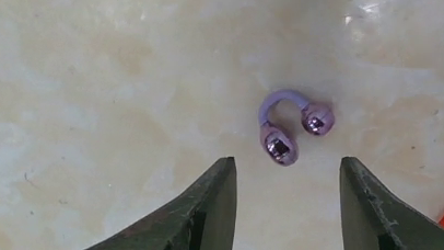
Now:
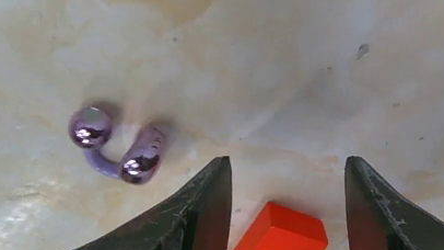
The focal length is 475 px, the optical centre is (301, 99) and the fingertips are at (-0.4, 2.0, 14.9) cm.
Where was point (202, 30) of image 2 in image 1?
out of view
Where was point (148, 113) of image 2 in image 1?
[410, 58]
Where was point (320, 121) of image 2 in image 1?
out of view
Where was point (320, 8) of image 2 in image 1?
out of view
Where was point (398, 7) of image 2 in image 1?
out of view
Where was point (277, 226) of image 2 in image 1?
out of view
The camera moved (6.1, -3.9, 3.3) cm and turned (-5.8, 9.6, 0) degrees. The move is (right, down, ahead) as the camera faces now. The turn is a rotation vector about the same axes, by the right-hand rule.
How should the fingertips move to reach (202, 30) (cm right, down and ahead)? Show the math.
Same point in image 1: out of view, so can't triangulate
Depth ≈ 14.0 cm
Right of the camera = (x − centre x) × depth ÷ focal length = (202 − 301) × 14.0 ÷ 475 = -2.9 cm
Down from the camera = (y − centre y) × depth ÷ focal length = (30 − 99) × 14.0 ÷ 475 = -2.0 cm
From the fingertips = (right, down, depth) − fingertips = (-2.9, -2.0, 14.0) − (-0.4, 2.0, 14.9) = (-2.5, -4.0, -0.9) cm
Would the fingertips close on that exact spot? no
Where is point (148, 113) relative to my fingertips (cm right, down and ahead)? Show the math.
Same point in image 1: (410, 58)
Lens distortion: small
Without the rotation = (410, 58) rotated by (5.8, -9.6, 0) degrees = (329, 10)
Parallax in x = 329 − 148 = 181 px
Pixels from centre = 329 − 301 = 28 px
Depth = (focal length × move right − pixels from centre × move ahead) ÷ parallax = (475 × 6.1 − 28 × 3.3) ÷ 181 = (2897.5 − 92.4) ÷ 181 = 2805.1 ÷ 181 = 15.5 cm
Right of the camera = (x − centre x) × depth ÷ focal length = (148 − 301) × 15.5 ÷ 475 = -5.0 cm
Down from the camera = (y − centre y) × depth ÷ focal length = (113 − 99) × 15.5 ÷ 475 = 0.5 cm
From the fingertips = (right, down, depth) − fingertips = (-5.0, 0.5, 15.5) − (-0.4, 2.0, 14.9) = (-4.6, -1.5, 0.6) cm
Would the fingertips close on that exact spot? no
